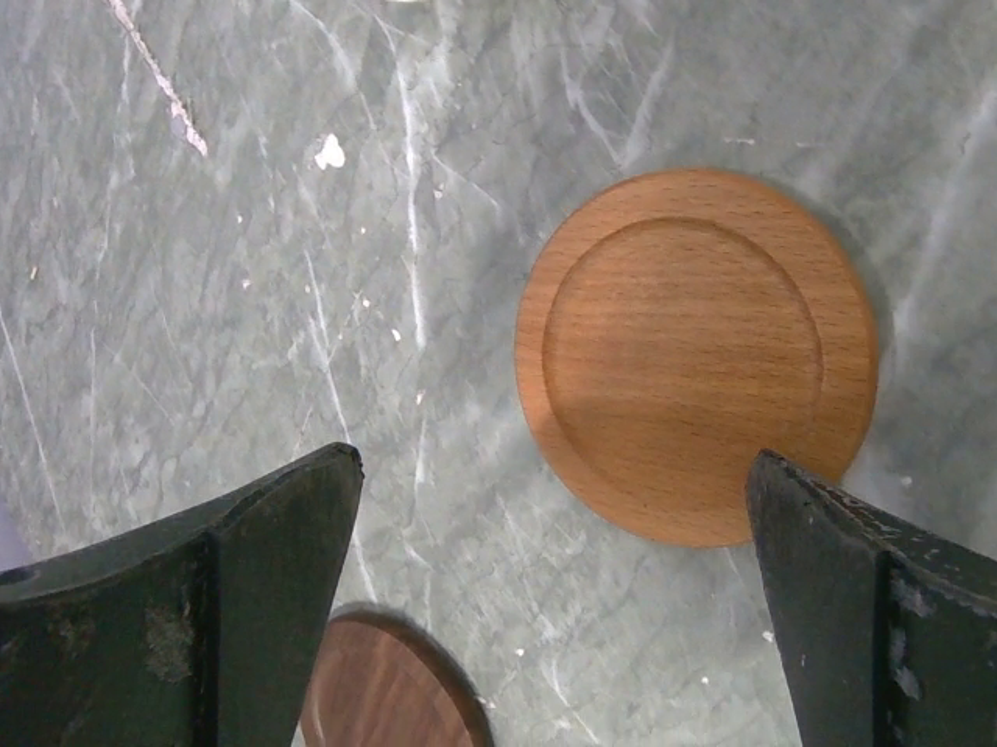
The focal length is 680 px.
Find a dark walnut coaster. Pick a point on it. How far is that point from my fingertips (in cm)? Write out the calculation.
Where the fingertips would meet: pixel (550, 456), depth: about 14.9 cm
Dark walnut coaster: pixel (697, 333), depth: about 15.4 cm
Forward = object depth - fingertip depth = 15.4 - 14.9 = 0.5 cm
Right of the fingertips: about 3.3 cm
Down from the fingertips: about -2.8 cm
Total distance = sqrt(forward^2 + right^2 + down^2) = sqrt(0.5^2 + 3.3^2 + (-2.8)^2) = 4.4 cm
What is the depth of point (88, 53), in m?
0.271
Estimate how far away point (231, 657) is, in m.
0.094
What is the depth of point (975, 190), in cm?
13.0
